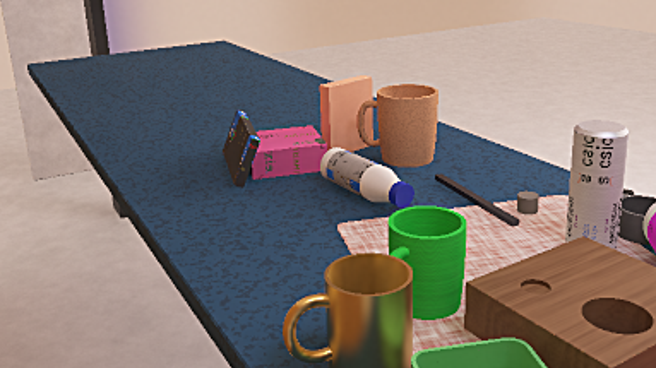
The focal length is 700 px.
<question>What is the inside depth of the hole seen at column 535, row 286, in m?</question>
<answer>0.004</answer>
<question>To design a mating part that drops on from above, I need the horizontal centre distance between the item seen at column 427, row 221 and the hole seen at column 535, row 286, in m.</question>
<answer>0.102</answer>
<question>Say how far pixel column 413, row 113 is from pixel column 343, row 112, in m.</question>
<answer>0.121</answer>
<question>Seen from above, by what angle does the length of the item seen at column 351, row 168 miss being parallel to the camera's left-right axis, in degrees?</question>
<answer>56</answer>
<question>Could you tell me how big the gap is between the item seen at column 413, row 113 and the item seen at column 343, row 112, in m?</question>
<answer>0.027</answer>
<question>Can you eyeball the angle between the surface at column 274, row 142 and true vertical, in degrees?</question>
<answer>88</answer>
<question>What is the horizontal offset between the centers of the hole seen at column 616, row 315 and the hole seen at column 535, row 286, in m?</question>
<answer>0.068</answer>
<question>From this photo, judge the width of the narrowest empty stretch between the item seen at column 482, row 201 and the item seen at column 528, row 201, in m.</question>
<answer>0.022</answer>
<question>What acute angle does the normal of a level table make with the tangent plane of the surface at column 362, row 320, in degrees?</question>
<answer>0</answer>
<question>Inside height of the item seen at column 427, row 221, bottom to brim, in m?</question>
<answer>0.080</answer>
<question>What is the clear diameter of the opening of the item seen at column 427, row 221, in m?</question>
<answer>0.062</answer>
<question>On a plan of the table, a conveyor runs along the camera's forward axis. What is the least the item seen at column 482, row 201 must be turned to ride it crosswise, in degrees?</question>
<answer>67</answer>
